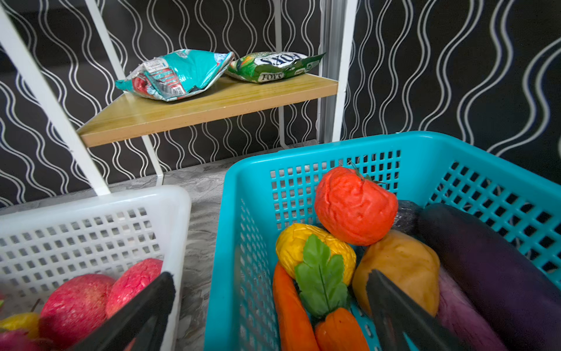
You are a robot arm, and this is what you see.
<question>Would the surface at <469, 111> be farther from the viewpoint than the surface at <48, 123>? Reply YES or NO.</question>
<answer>NO</answer>
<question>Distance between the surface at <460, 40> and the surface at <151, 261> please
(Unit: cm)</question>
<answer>The distance is about 37.9cm.</answer>
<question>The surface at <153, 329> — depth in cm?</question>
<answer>About 8.1cm.</answer>
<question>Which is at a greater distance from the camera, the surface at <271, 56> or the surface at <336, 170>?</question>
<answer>Looks like the surface at <271, 56>.</answer>
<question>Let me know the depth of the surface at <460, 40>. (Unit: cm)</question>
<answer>Maybe 20.6cm.</answer>
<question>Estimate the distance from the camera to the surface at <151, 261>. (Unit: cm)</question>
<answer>19.1cm from the camera.</answer>
